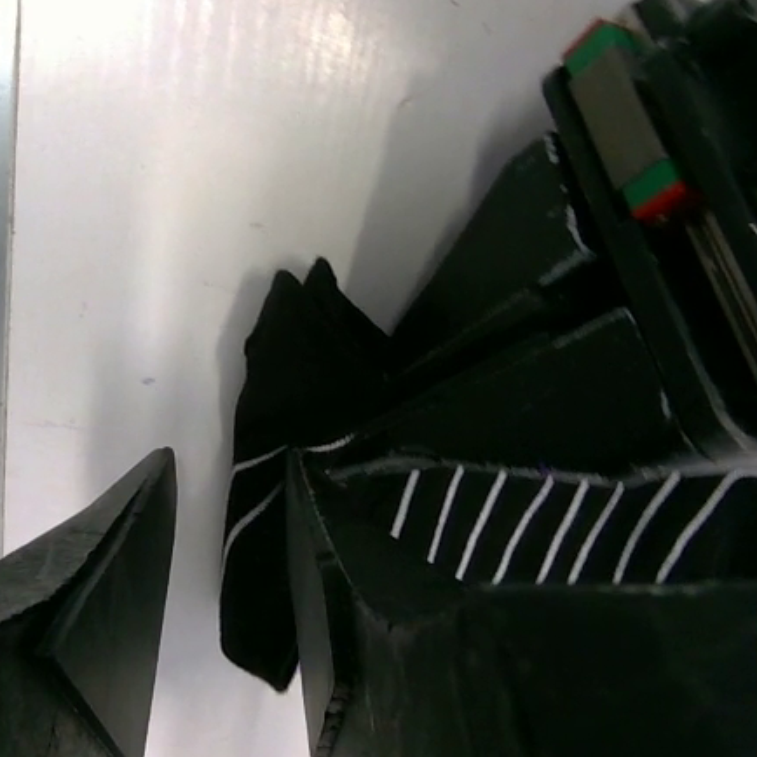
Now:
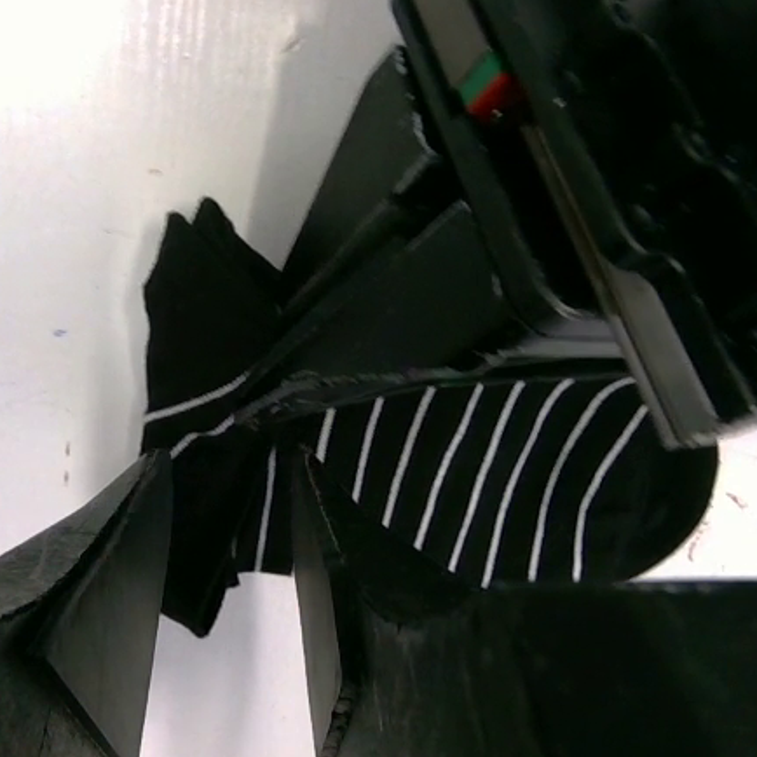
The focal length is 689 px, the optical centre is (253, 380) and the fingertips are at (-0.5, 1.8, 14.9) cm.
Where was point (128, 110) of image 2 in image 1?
[233, 162]
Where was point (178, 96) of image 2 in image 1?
[286, 150]
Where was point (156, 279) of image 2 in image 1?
[258, 336]
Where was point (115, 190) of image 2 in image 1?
[216, 243]
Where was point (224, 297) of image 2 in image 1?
[323, 356]
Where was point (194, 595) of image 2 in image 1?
[276, 657]
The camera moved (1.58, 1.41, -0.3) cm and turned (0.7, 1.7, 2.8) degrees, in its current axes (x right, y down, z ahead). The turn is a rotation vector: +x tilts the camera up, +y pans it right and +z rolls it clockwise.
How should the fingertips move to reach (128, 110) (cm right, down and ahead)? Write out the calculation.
In image 1: (233, 162)
Lens distortion: small
Corrected for the turn = (233, 162) rotated by (-0.7, -1.7, -2.8) degrees = (202, 173)
Shift in x = 202 - 128 = 74 px
Pixels from centre = 202 - 253 = -51 px
Depth = (focal length * move right - pixels from centre * move ahead) / shift = (689 * 1.58 - (-51) * (-0.3)) / 74 = (1088.62 - 15.3) / 74 = 1073.32 / 74 = 14.5 cm
Right of the camera = (x - centre x) * depth / focal length = (128 - 253) * 14.5 / 689 = -2.6 cm
Down from the camera = (y - centre y) * depth / focal length = (110 - 380) * 14.5 / 689 = -5.7 cm
Offset = (right, down, depth) - fingertips = (-2.6, -5.7, 14.5) - (-0.5, 1.8, 14.9) = (-2.1, -7.5, -0.4) cm
Between the fingers? no
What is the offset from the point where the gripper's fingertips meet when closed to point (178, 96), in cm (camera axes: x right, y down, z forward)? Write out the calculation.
In image 1: (286, 150)
Lens distortion: small
Corrected for the turn = (286, 150) rotated by (-0.7, -1.7, -2.8) degrees = (254, 159)
Shift in x = 254 - 178 = 76 px
Pixels from centre = 254 - 253 = 1 px
Depth = (focal length * move right - pixels from centre * move ahead) / shift = (689 * 1.58 - 1 * (-0.3)) / 76 = (1088.62 - (-0.3)) / 76 = 1088.92 / 76 = 14.3 cm
Right of the camera = (x - centre x) * depth / focal length = (178 - 253) * 14.3 / 689 = -1.6 cm
Down from the camera = (y - centre y) * depth / focal length = (96 - 380) * 14.3 / 689 = -5.9 cm
Offset = (right, down, depth) - fingertips = (-1.6, -5.9, 14.3) - (-0.5, 1.8, 14.9) = (-1.1, -7.7, -0.6) cm
Between the fingers? no
